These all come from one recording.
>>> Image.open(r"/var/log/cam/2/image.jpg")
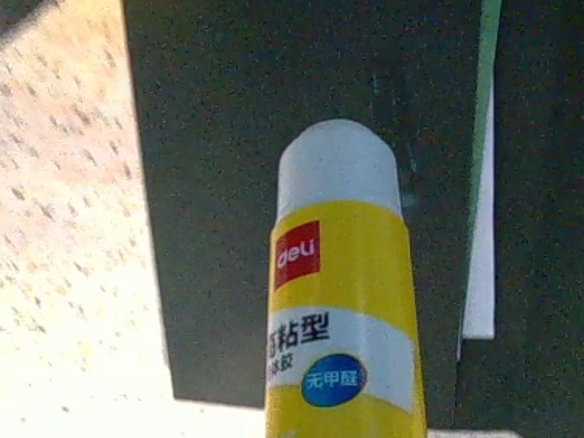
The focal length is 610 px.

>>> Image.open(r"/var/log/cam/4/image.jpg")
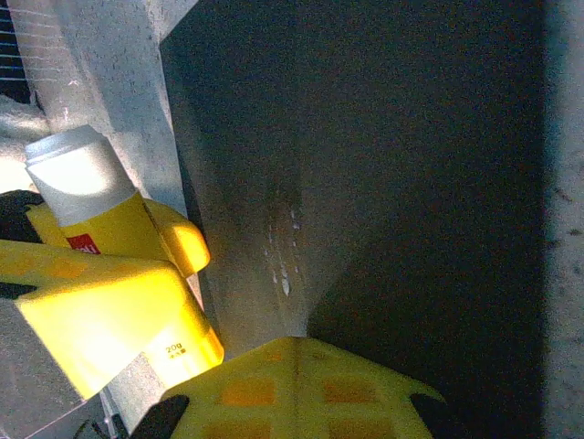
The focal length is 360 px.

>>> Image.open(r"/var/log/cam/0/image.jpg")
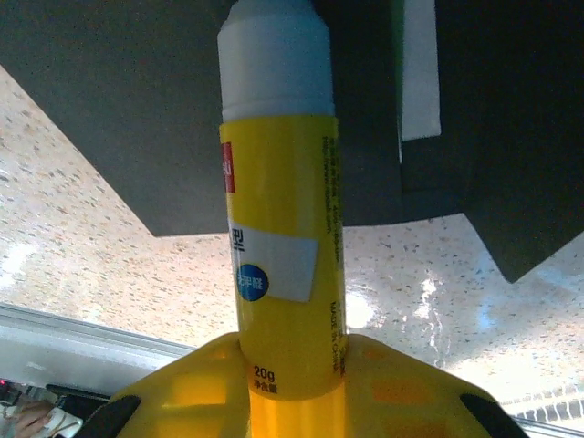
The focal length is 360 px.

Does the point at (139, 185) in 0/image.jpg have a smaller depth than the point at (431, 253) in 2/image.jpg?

yes

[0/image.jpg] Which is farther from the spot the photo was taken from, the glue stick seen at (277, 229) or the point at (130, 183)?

the point at (130, 183)

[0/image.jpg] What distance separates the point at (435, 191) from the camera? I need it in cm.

~11.6 cm

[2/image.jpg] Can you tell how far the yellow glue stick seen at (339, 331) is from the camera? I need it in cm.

~8.7 cm

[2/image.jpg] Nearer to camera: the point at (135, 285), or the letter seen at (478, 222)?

the letter seen at (478, 222)

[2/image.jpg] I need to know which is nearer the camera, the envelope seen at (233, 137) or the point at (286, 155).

the point at (286, 155)

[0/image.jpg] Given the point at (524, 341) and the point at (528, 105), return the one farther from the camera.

the point at (524, 341)

